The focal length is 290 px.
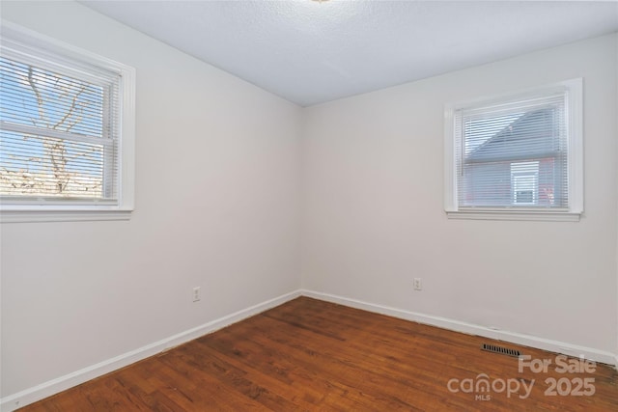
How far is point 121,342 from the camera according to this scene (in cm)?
213

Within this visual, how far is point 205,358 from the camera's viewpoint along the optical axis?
2273 millimetres

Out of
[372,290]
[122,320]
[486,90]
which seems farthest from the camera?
[372,290]

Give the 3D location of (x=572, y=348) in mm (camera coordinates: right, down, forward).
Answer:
(2093, 1137, 2326)

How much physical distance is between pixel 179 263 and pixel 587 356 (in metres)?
3.35

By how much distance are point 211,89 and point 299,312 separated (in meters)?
2.50

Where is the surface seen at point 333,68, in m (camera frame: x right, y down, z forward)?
(0.23, -1.31, 2.78)

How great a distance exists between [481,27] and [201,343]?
3.34 meters

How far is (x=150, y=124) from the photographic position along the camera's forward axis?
2301mm

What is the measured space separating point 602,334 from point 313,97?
11.3ft

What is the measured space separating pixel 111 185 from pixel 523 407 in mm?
3068

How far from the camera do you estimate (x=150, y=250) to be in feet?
7.56

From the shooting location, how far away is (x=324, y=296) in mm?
3697

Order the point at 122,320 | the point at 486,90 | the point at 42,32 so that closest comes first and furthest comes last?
the point at 42,32
the point at 122,320
the point at 486,90

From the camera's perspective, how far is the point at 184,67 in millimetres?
2541

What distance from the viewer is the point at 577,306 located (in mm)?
2320

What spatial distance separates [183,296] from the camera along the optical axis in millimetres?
2549

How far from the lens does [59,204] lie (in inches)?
73.9

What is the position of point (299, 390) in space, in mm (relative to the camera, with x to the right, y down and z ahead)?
(-60, 1198, 1899)

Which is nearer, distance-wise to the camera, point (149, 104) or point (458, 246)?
point (149, 104)

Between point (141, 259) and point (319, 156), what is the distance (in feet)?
7.65

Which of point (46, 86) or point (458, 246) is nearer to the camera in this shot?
point (46, 86)

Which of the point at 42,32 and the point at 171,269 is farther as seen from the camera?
the point at 171,269
